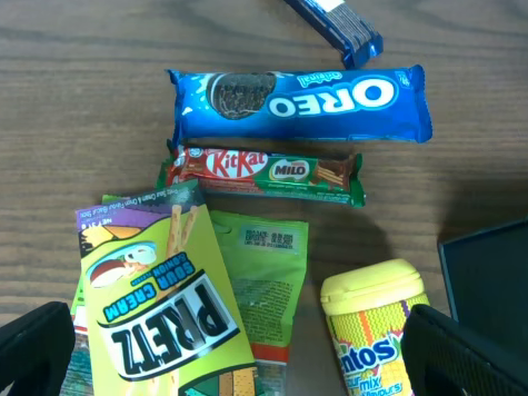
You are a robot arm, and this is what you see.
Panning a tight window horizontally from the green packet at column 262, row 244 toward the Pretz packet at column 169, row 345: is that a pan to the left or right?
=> left
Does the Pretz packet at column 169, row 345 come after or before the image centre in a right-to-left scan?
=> after
